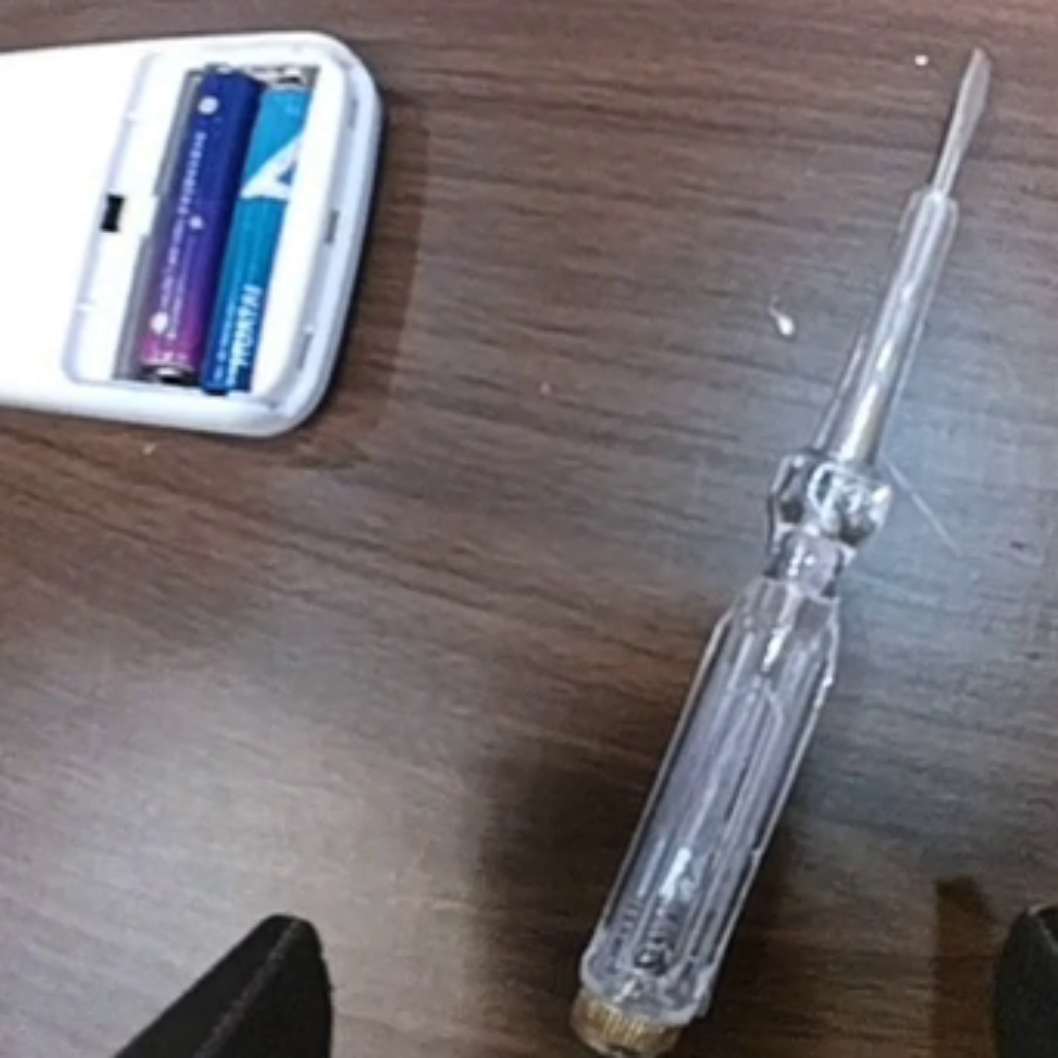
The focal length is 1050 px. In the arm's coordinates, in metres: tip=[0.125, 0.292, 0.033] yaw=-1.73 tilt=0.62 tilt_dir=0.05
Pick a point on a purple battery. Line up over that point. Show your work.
Purple battery: at (202, 184)
Spot straight below the gripper: (693, 913)
Error right in the image: about -0.060 m
Error up in the image: about 0.092 m
Image right, in the arm's axes = (cos(yaw), sin(yaw)) = (cos(-1.73), sin(-1.73)) = (-0.159, -0.987)
Image up, in the arm's axes = (-sin(yaw), cos(yaw)) = (0.987, -0.159)
Move = error right * image right + error up * image up = -0.060 * (-0.159, -0.987) + 0.092 * (0.987, -0.159) = (0.100, 0.045) m
New position = tip + move = (0.125, 0.292) + (0.100, 0.045) = (0.225, 0.337) m
Distance to move = sqrt(0.100^2 + 0.045^2) = 0.110 m
Lined up before moving (within 0.02 m)? 0.110 >= 0.02, so no
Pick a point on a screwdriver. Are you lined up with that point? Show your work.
Screwdriver: at (744, 731)
Spot straight below the gripper: (693, 913)
Error right in the image: about 0.007 m
Error up in the image: about 0.022 m
Image right, in the arm's axes = (cos(yaw), sin(yaw)) = (cos(-1.73), sin(-1.73)) = (-0.159, -0.987)
Image up, in the arm's axes = (-sin(yaw), cos(yaw)) = (0.987, -0.159)
Move = error right * image right + error up * image up = 0.007 * (-0.159, -0.987) + 0.022 * (0.987, -0.159) = (0.021, -0.010) m
New position = tip + move = (0.125, 0.292) + (0.021, -0.010) = (0.146, 0.282) m
Distance to move = sqrt(0.021^2 + (-0.010)^2) = 0.023 m
Lined up (within 0.02 m)? 0.023 >= 0.02, so no
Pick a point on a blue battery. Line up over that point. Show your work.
Blue battery: at (283, 106)
Spot straight below the gripper: (693, 913)
Error right in the image: about -0.050 m
Error up in the image: about 0.101 m
Image right, in the arm's axes = (cos(yaw), sin(yaw)) = (cos(-1.73), sin(-1.73)) = (-0.159, -0.987)
Image up, in the arm's axes = (-sin(yaw), cos(yaw)) = (0.987, -0.159)
Move = error right * image right + error up * image up = -0.050 * (-0.159, -0.987) + 0.101 * (0.987, -0.159) = (0.108, 0.033) m
New position = tip + move = (0.125, 0.292) + (0.108, 0.033) = (0.233, 0.325) m
Distance to move = sqrt(0.108^2 + 0.033^2) = 0.113 m
Lined up before moving (within 0.02 m)? 0.113 >= 0.02, so no
